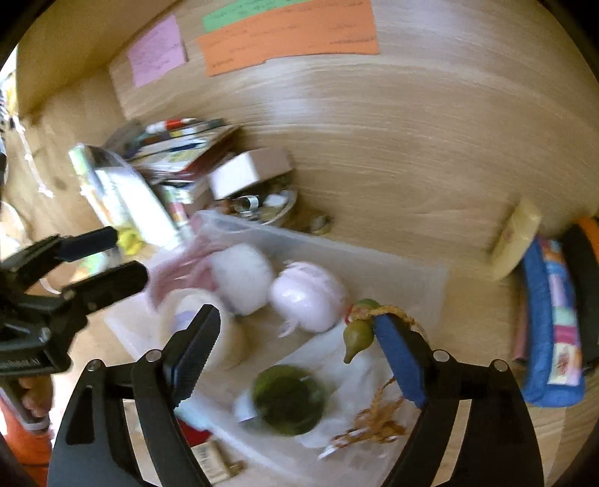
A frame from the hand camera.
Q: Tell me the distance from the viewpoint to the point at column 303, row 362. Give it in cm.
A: 15.9 cm
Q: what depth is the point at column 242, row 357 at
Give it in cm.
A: 19.1 cm
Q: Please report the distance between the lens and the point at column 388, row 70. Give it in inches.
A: 6.0 in
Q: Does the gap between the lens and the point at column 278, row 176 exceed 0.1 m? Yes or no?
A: yes
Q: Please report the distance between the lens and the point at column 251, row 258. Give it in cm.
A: 19.8 cm
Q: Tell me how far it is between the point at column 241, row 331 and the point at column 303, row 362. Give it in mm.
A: 69 mm
